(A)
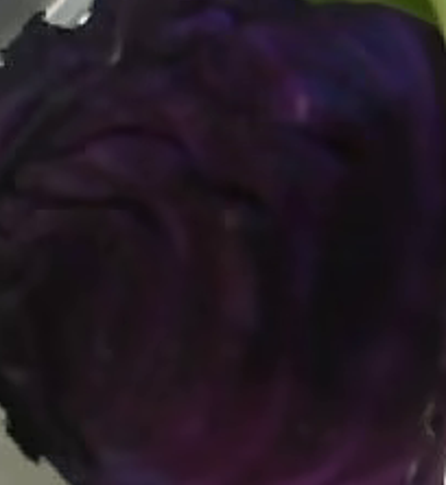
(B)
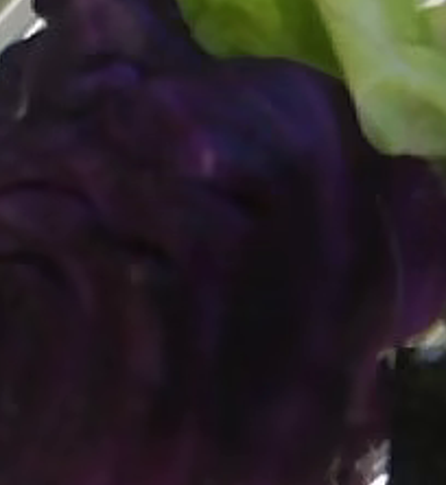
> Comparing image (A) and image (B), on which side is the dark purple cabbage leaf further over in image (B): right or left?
Left
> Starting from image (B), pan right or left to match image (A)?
Left
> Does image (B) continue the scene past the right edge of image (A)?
Yes
